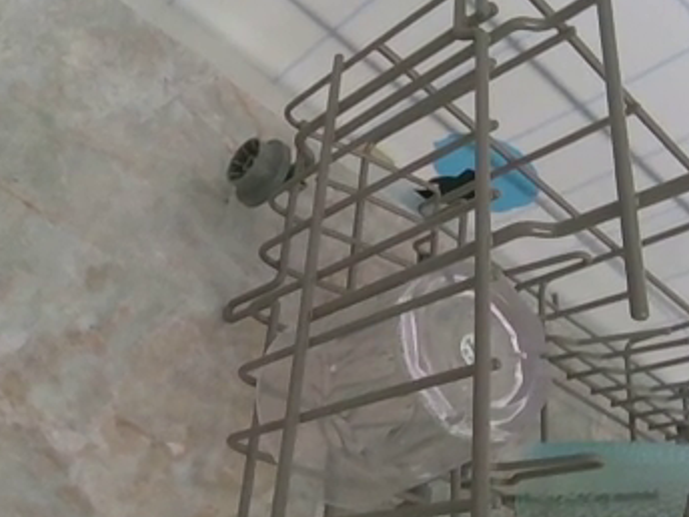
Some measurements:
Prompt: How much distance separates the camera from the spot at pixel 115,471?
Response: approx. 11.9 inches

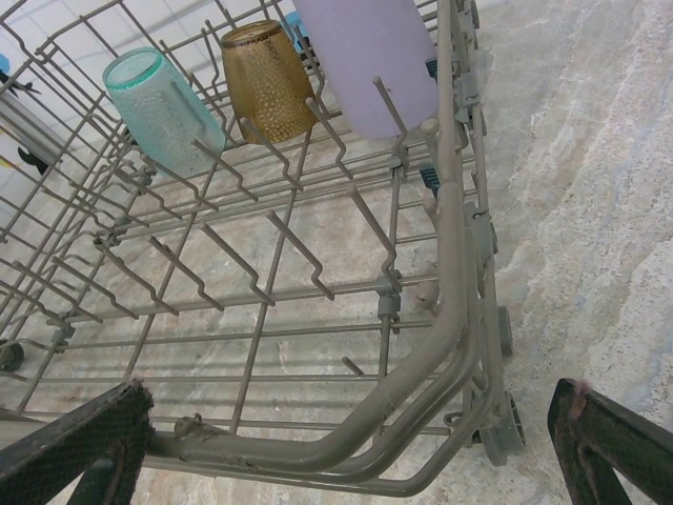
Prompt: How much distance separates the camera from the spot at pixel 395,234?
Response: approx. 12.0 inches

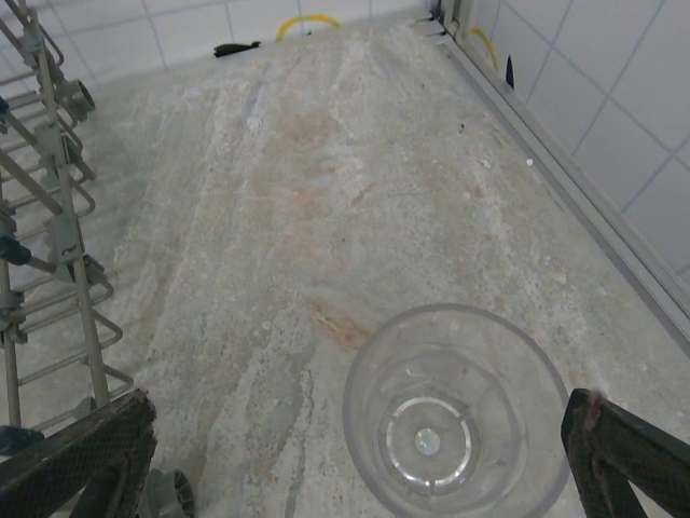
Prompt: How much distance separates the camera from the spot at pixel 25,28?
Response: approx. 11.7 inches

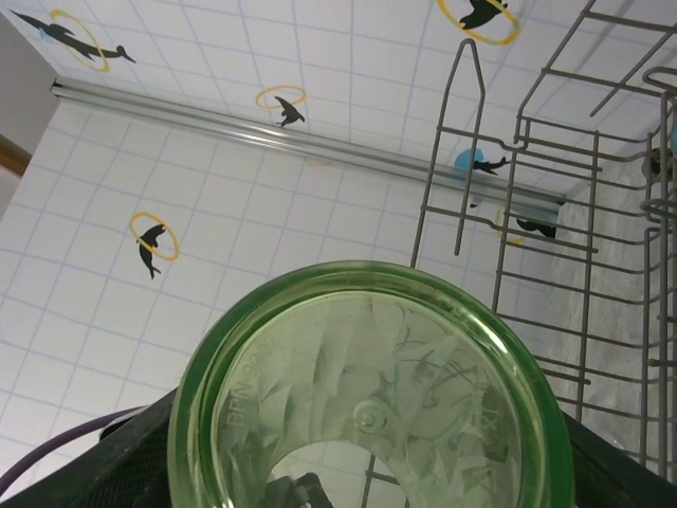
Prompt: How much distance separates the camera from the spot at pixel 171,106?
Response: approx. 30.0 inches

